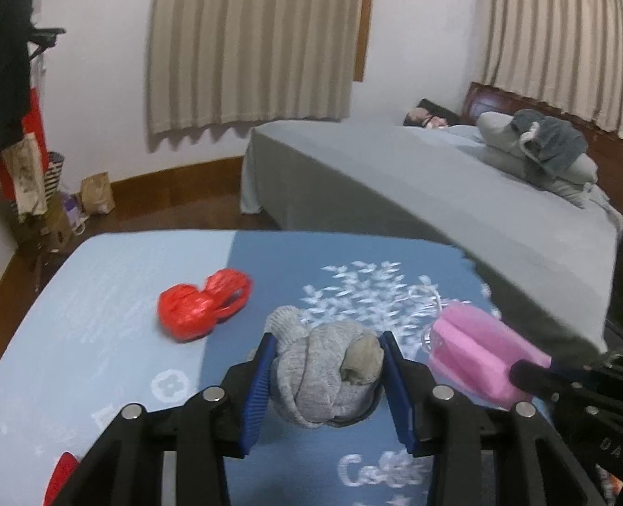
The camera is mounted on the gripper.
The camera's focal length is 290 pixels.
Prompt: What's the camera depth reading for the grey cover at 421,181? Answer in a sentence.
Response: It's roughly 81.1 cm from the lens.

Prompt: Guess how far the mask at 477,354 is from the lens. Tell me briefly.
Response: Roughly 14.5 cm.

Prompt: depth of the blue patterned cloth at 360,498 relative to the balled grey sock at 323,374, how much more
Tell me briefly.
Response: About 3.7 cm further away.

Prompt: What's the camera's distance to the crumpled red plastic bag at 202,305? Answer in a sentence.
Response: The camera is 23.0 cm from the crumpled red plastic bag at 202,305.

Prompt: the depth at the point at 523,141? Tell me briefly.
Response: Roughly 106.1 cm from the viewpoint.

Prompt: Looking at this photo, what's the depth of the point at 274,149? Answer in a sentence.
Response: The camera is 128.0 cm from the point at 274,149.

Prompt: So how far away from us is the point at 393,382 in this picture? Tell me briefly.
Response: Close to 8.6 cm.

